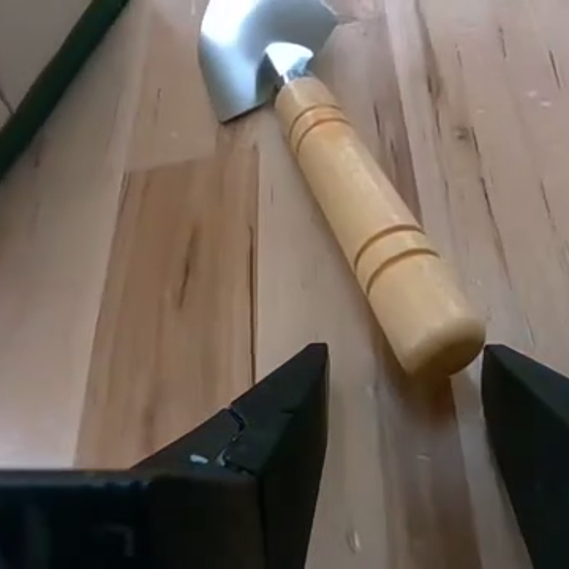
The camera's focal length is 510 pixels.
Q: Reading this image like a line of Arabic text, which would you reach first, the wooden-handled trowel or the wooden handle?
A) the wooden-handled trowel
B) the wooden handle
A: B
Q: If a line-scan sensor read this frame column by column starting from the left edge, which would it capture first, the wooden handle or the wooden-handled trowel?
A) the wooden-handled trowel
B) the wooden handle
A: A
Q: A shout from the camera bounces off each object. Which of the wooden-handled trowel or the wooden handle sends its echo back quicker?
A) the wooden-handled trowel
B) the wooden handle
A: B
